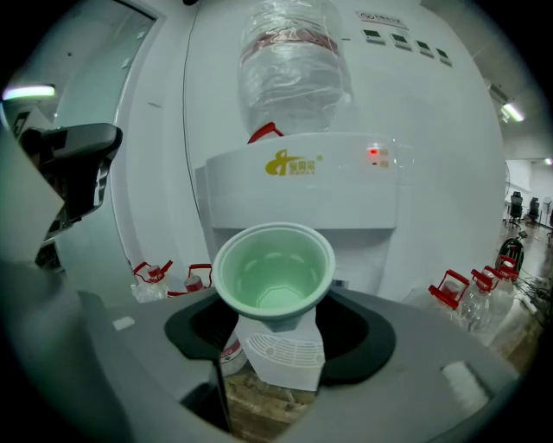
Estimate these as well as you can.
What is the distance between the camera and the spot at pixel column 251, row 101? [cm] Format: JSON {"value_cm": 18.2}
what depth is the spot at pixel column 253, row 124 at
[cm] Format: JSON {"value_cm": 21.2}
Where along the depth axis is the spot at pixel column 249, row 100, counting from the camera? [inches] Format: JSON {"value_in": 7.2}
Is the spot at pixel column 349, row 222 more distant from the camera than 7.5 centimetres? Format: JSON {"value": true}
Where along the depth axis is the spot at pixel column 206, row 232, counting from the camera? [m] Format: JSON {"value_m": 0.199}
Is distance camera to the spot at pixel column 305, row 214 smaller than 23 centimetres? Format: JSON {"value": true}
